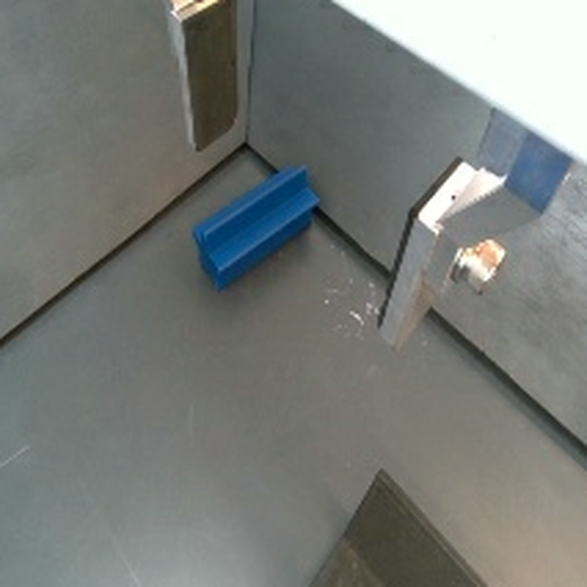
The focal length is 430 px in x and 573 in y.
closer to camera (pixel <64, 177> vs pixel <387, 491>):
pixel <387, 491>
pixel <582, 549> observed depth:
27.6 centimetres
depth reading for pixel <169, 144>:
37.9 centimetres
camera range gap pixel <356, 263> over pixel <538, 582>:
10.9 centimetres
pixel <387, 491> to pixel <538, 582> straight line:
10.5 centimetres
pixel <163, 84> camera range:
37.3 centimetres
distance from pixel <356, 263> to pixel <163, 84>:
20.6 centimetres
